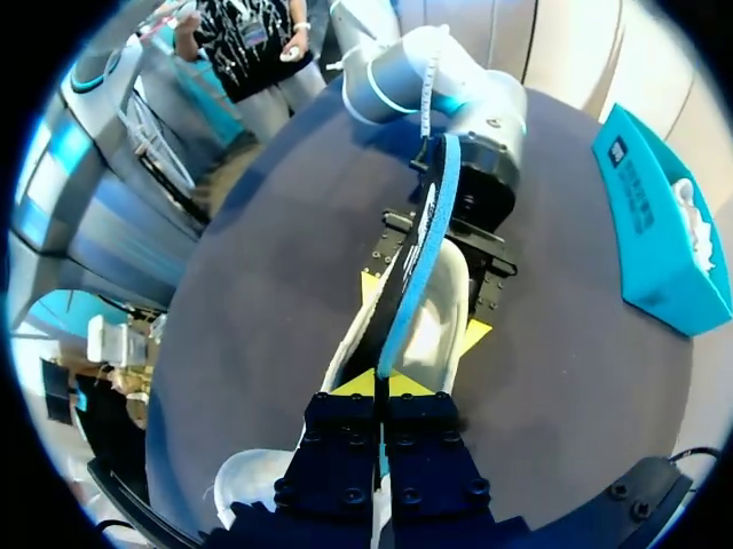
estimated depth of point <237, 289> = 27.1 cm
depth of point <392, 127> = 34.9 cm
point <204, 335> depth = 25.4 cm
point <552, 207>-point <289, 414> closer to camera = point <289, 414>
